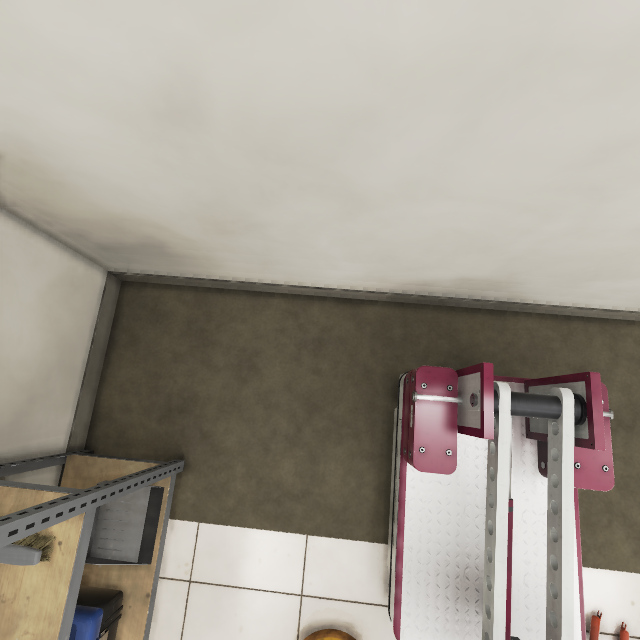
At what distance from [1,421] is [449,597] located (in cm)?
139.5

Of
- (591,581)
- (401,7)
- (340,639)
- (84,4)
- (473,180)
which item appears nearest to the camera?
(401,7)

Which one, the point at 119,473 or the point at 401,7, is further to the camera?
the point at 119,473

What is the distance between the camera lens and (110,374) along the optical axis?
150.3cm

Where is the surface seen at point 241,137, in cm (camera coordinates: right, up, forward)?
(-14.0, 32.5, 66.2)

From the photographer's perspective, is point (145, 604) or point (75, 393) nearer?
point (145, 604)

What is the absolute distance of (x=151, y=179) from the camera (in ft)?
2.695

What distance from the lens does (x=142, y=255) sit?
1297 mm

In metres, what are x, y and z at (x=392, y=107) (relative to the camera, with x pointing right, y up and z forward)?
(0.110, 0.323, 0.565)

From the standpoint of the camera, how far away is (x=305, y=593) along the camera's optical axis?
129.9 centimetres

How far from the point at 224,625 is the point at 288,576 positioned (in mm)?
268

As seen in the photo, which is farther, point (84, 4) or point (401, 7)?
point (84, 4)

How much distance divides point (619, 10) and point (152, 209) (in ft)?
3.084

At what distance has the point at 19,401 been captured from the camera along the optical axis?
113.8 centimetres

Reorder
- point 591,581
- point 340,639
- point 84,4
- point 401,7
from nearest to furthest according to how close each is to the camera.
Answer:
point 401,7
point 84,4
point 340,639
point 591,581

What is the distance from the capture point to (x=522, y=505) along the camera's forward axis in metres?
1.119

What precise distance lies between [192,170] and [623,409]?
166.7 cm

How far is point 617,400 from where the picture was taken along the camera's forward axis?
1.404 m

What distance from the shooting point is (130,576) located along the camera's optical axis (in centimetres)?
124.3

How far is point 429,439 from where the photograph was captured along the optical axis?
3.354ft

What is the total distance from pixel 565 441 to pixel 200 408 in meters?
1.201

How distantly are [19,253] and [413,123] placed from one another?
115.8cm

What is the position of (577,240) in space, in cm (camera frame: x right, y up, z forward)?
(63.0, 19.5, 91.0)
